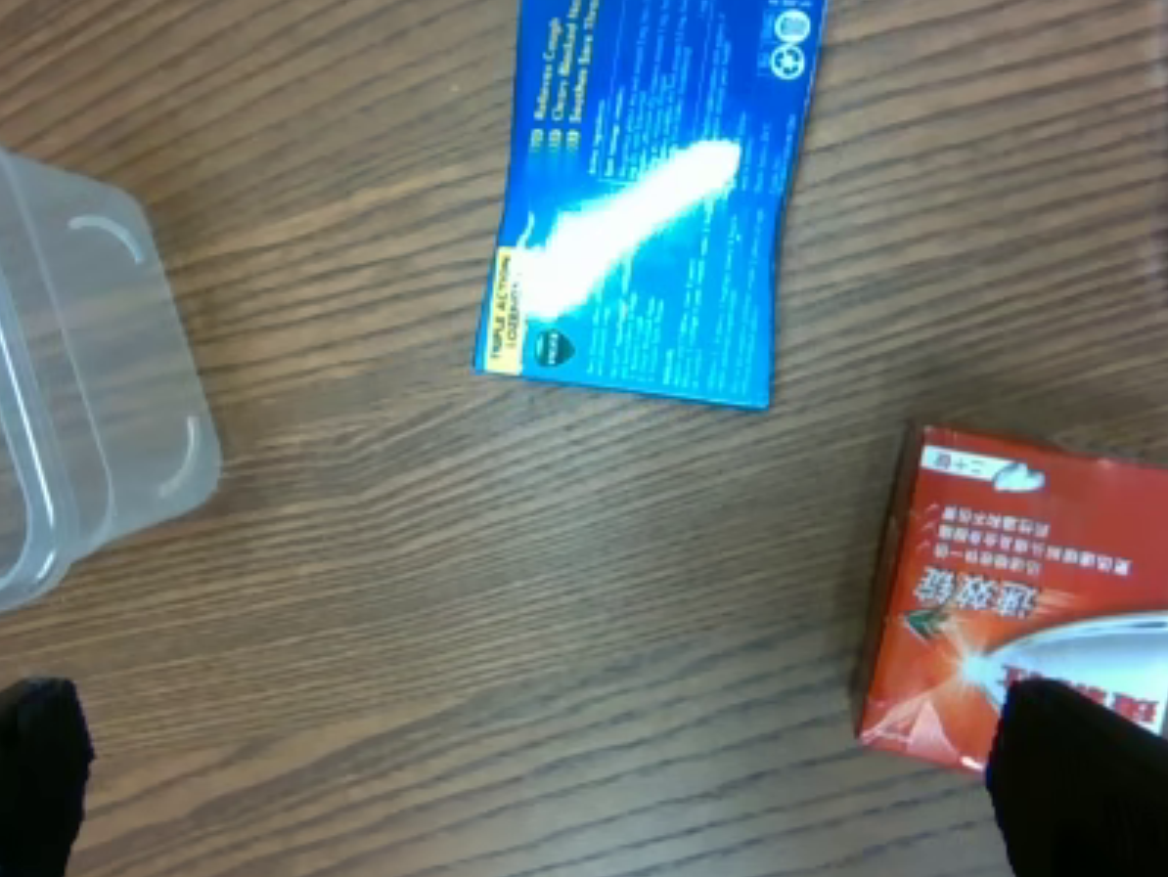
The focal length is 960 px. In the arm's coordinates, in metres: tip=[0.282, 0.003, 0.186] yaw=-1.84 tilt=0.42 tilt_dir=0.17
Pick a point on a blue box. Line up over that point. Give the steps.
Blue box: pixel (661, 65)
Where the gripper would land: (652, 468)
Error right in the picture ≈ 0.003 m
Error up in the picture ≈ 0.112 m
Picture right, in the arm's axes = (cos(yaw), sin(yaw)) = (cos(-1.84), sin(-1.84)) = (-0.266, -0.964)
Picture up, in the arm's axes = (-sin(yaw), cos(yaw)) = (0.964, -0.266)
Move = error right × picture right + error up × picture up = 0.003 × (-0.266, -0.964) + 0.112 × (0.964, -0.266) = (0.107, -0.033) m
Goal = tip + move = (0.282, 0.003) + (0.107, -0.033) = (0.389, -0.030) m
Length of the move = √(0.107² + (-0.033)²) = 0.112 m
Lined up already (within 0.02 m)? 0.112 ≥ 0.02, so no
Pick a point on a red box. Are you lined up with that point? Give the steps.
Red box: pixel (1046, 538)
Where the gripper would land: (652, 468)
Error right in the picture ≈ 0.099 m
Error up in the picture ≈ -0.011 m
Picture right, in the arm's axes = (cos(yaw), sin(yaw)) = (cos(-1.84), sin(-1.84)) = (-0.266, -0.964)
Picture up, in the arm's axes = (-sin(yaw), cos(yaw)) = (0.964, -0.266)
Move = error right × picture right + error up × picture up = 0.099 × (-0.266, -0.964) + (-0.011) × (0.964, -0.266) = (-0.037, -0.093) m
Goal = tip + move = (0.282, 0.003) + (-0.037, -0.093) = (0.245, -0.090) m
Length of the move = √((-0.037)² + (-0.093)²) = 0.100 m
Lined up (within 0.02 m)? 0.100 ≥ 0.02, so no
